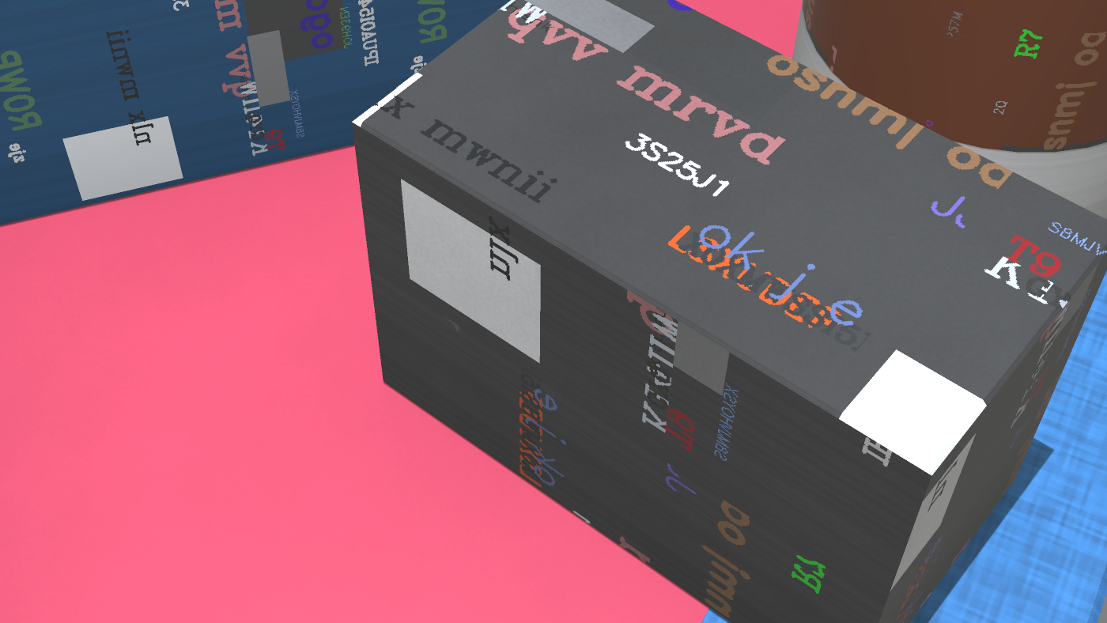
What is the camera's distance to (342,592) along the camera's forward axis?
11.93 inches

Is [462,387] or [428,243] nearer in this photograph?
[428,243]

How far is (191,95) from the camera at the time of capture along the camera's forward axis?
35.3 centimetres

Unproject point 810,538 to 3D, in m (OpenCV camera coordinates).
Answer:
(0.044, 0.039, 0.262)

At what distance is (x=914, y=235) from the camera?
259 millimetres

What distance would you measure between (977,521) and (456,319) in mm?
110

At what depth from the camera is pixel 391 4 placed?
0.35m

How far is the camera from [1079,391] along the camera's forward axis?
1.106 ft

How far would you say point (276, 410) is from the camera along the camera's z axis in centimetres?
33.1

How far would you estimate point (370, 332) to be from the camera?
345mm

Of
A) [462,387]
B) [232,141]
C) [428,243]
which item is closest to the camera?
[428,243]

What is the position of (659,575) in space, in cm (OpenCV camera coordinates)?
(2.1, 5.2, 30.6)

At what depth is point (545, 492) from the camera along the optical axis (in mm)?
317

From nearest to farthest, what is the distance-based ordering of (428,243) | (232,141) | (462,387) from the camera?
(428,243) → (462,387) → (232,141)

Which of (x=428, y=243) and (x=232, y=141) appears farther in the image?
(x=232, y=141)

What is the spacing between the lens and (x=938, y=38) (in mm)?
312

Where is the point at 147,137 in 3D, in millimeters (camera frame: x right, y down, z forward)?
(-94, -40, 358)

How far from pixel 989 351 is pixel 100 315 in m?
0.20

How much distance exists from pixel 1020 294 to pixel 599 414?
7.8 cm

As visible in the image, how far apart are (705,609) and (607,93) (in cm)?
10.2

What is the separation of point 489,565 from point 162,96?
0.13 metres

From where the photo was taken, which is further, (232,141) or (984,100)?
(232,141)

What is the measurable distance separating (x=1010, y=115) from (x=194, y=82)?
180mm
